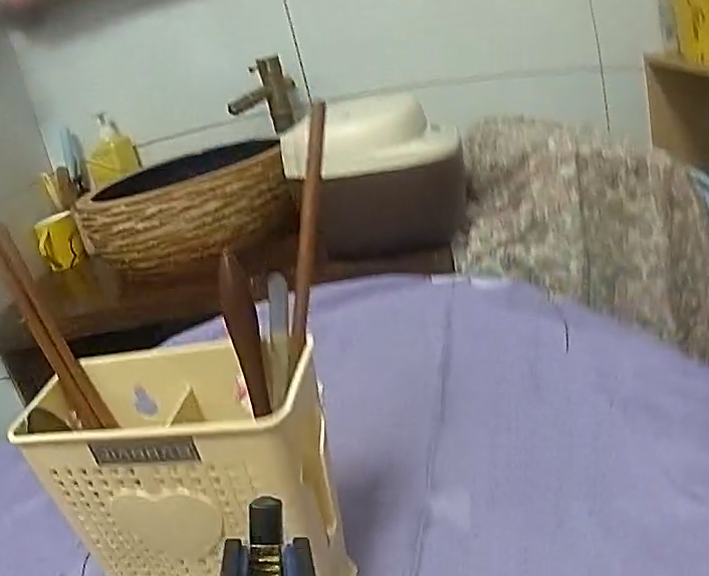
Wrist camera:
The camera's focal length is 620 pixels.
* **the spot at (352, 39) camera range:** 45 inches
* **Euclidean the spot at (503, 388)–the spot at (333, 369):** 6 inches
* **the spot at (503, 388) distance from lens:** 19 inches
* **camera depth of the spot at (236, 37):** 45 inches
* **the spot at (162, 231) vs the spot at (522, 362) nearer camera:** the spot at (522, 362)
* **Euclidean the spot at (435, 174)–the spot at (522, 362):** 13 inches
